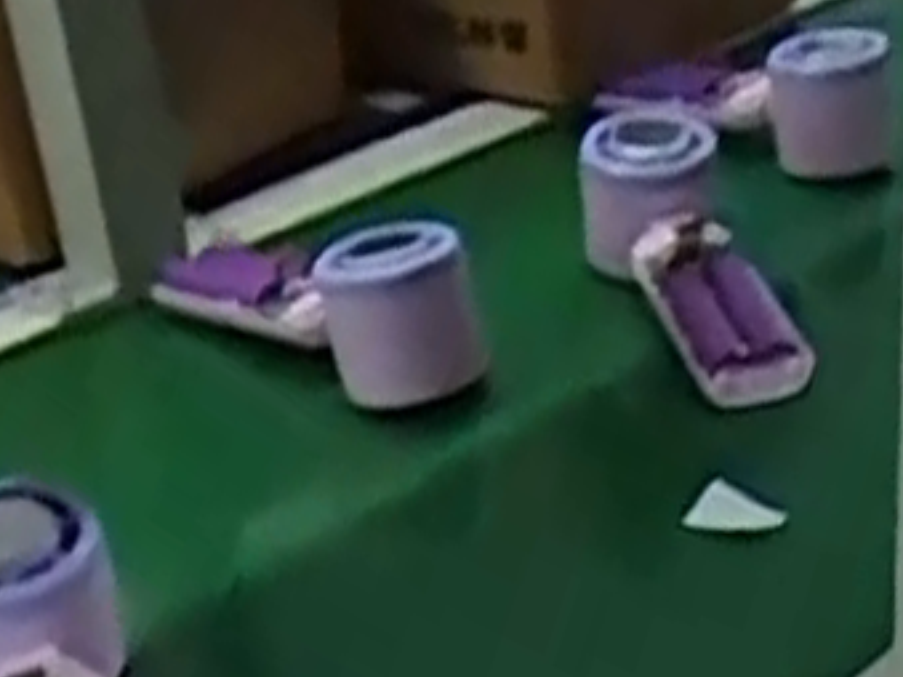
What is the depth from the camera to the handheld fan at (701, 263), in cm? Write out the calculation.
Edge pixels: (614, 113), (747, 408)
Actual size across the line of sight ≈ 13.0 cm
Apparent size = √((747 - 614)² + (408 - 113)²) = 324 px
Focal length ≈ 1960 px
Depth = focal length · actual size / apparent size = 1960 · 13.0 / 324 = 78.6 cm
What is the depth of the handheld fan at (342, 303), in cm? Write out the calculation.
Edge pixels: (156, 301), (467, 251)
Actual size across the line of sight ≈ 12.3 cm
Apparent size = √((467 - 156)² + (301 - 251)²) = 315 px
Depth = focal length · actual size / apparent size = 1960 · 12.3 / 315 = 76.5 cm
